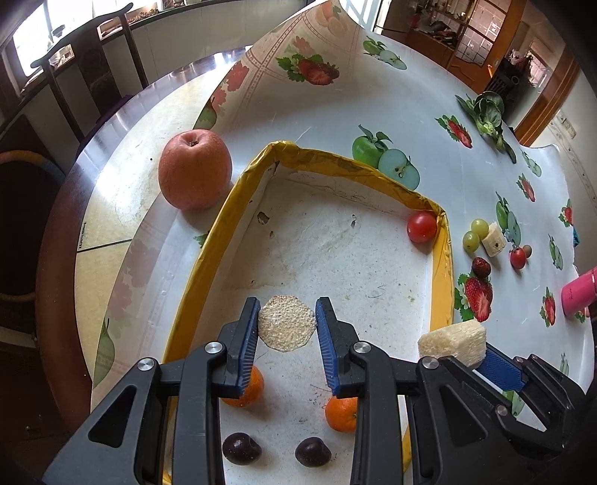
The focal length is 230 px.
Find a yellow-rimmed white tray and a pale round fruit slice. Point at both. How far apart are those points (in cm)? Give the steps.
Yellow-rimmed white tray: at (444, 261), depth ≈ 17.3 cm
Pale round fruit slice: at (286, 327), depth ≈ 10.9 cm
Offset across the image ≈ 14.6 cm
Depth offset = 17.3 - 10.9 = 6.4 cm
Distance = √(offset across the image² + depth offset²) = √(14.6² + 6.4²) = 15.9 cm
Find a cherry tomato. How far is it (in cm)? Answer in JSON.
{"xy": [422, 227], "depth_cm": 19.1}
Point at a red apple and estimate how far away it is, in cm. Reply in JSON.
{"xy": [195, 173], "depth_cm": 16.3}
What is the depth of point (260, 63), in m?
0.226
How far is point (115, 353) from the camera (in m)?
0.123
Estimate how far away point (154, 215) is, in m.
0.191
